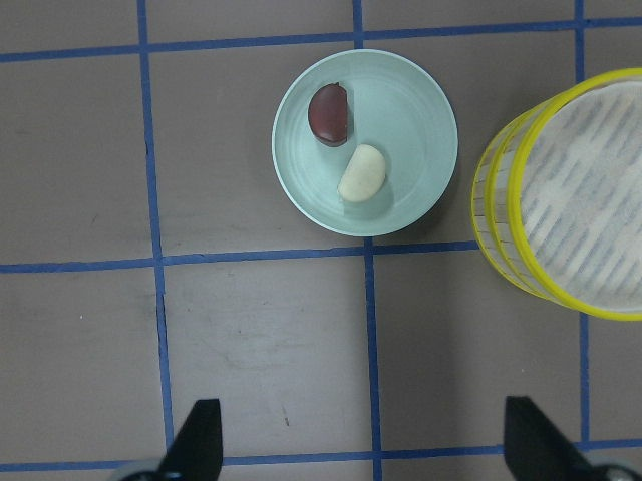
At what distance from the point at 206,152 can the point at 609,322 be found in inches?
19.51

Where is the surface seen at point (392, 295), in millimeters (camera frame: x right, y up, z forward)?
(77, -63, 529)

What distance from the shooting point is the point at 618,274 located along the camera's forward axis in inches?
17.18

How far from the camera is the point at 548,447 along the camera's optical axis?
11.8 cm

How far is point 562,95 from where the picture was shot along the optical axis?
391 millimetres

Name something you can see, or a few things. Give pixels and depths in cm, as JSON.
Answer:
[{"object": "reddish-brown bun", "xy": [329, 113], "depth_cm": 47.8}, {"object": "cream-white bun", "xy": [363, 173], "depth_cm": 48.2}]

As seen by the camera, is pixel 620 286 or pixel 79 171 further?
pixel 79 171

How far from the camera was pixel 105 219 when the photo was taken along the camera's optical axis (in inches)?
20.86

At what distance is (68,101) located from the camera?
20.62 inches

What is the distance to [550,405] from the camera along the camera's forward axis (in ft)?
1.743

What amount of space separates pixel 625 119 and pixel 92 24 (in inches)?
22.04

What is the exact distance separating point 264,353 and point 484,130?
354 mm

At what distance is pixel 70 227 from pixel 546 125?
513 mm

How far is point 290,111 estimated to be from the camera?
19.88 inches

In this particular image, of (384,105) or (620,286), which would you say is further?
(384,105)

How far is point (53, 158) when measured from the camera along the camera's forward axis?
527 millimetres

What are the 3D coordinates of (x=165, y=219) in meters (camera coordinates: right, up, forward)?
(-0.183, 0.022, 0.529)
